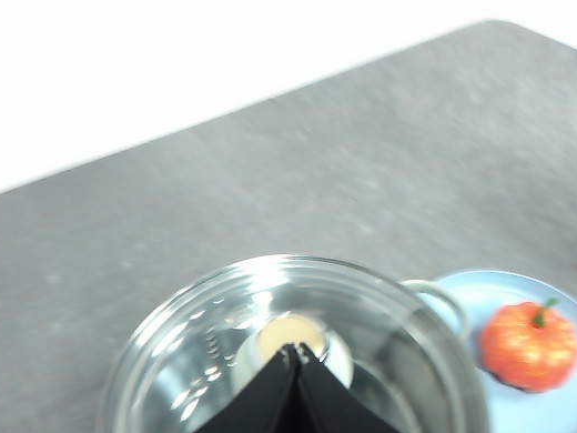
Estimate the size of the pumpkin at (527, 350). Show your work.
Real size ~ 8.1 cm
Endpoints: (507, 383), (554, 308)
Apparent size = sqrt((554 - 507)**2 + (383 - 308)**2) = 89 px
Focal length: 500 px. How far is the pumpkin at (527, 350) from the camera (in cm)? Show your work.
Depth = focal length * real size / apparent size = 500 * 8.1 / 89 = 45.5 cm
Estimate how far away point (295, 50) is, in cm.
81.2
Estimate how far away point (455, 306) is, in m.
0.440
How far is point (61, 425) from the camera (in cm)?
45.8
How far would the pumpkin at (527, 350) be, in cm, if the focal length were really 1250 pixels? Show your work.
Depth = focal length * real size / apparent size = 1250 * 8.1 / 89 = 113.8 cm
